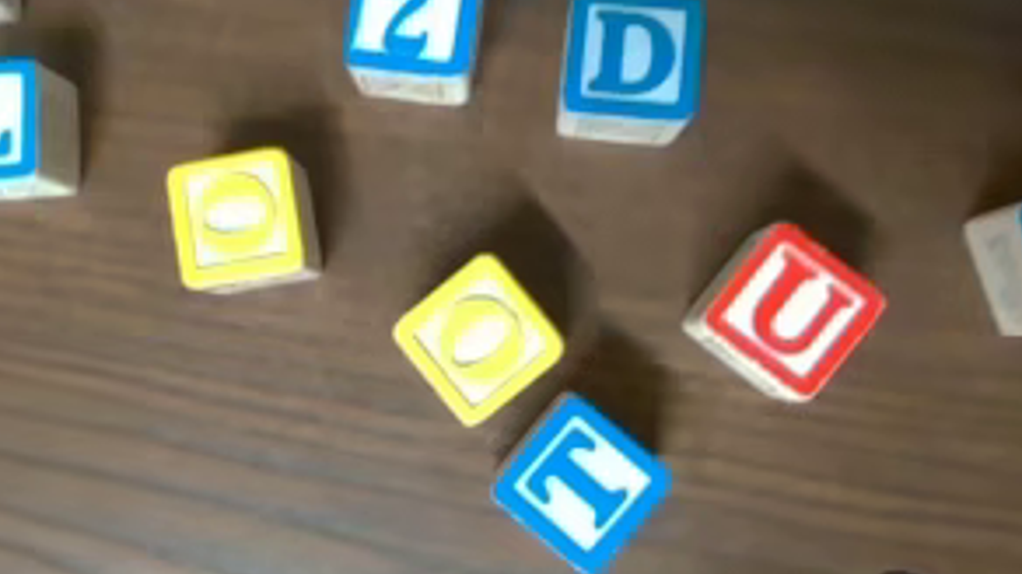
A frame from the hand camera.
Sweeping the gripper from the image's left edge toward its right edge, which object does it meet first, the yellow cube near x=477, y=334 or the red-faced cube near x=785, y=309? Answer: the yellow cube
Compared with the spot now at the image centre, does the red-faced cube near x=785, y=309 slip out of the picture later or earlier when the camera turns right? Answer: later
